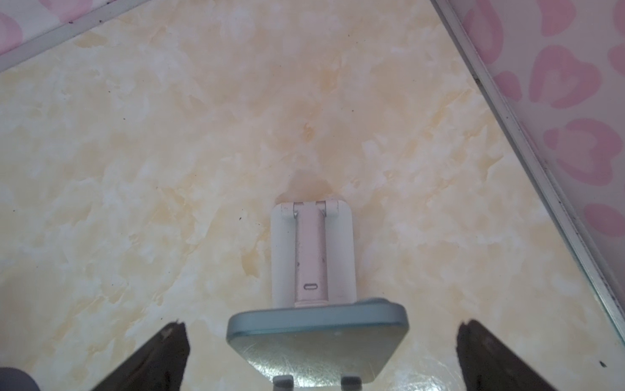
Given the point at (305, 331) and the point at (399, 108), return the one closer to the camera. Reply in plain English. The nearer one is the point at (305, 331).
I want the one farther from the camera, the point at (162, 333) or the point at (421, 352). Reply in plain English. The point at (421, 352) is further.
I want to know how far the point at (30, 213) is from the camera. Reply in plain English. The point at (30, 213) sits about 9.8 inches away.
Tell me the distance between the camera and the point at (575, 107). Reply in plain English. About 9.2 inches from the camera.
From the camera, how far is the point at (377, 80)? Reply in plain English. Close to 9.7 inches.
